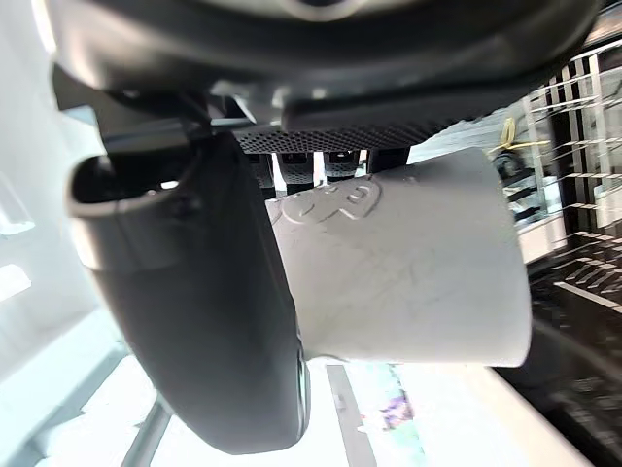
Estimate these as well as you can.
In the real scene, the cup at (407, 273) and point (439, 310) are separated by 1.4cm, point to point.
Comparing how far the cup at (407, 273) and point (587, 293) are from the camera, the nearer is the cup at (407, 273).
The distance separating point (491, 321) and point (587, 293) is roughly 52.9cm.
Out of point (233, 362) and point (456, 208), closest to the camera is point (233, 362).
distance from point (485, 207) to point (456, 208) is roughly 0.8cm
The real-world distance between point (233, 362) and point (258, 201) is approximately 3.4cm.
Point (258, 201) lies at roughly 6.6cm from the camera.
